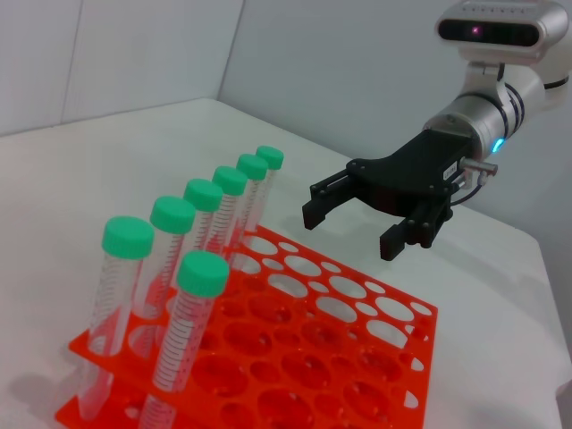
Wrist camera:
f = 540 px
Am I right that point (239, 348) is closer to the camera than point (64, 33), or not?
yes

Depth estimate for point (21, 248), please.
14.6 inches

What is the depth value of point (173, 282)?
10.9 inches

Tell me the depth offset from point (217, 260) to point (33, 43).
11.9 inches

How far from the camera would you say point (438, 15) is?
32.0 inches

Point (21, 248) from point (239, 348), distance?
7.0 inches

